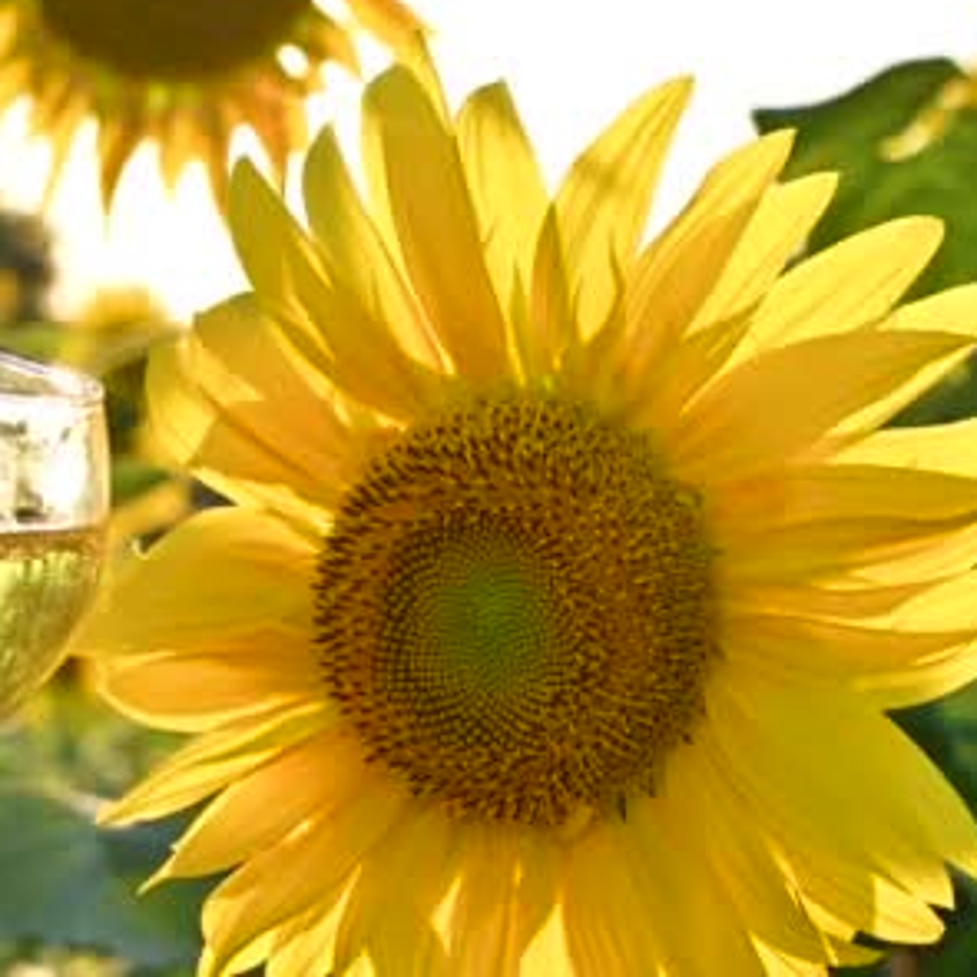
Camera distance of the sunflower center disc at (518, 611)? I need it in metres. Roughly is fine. 1.14m
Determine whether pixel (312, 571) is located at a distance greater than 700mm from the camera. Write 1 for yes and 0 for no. 1
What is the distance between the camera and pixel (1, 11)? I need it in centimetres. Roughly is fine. 152cm
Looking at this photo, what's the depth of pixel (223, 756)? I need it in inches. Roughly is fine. 46in
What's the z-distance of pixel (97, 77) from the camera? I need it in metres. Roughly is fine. 1.57m
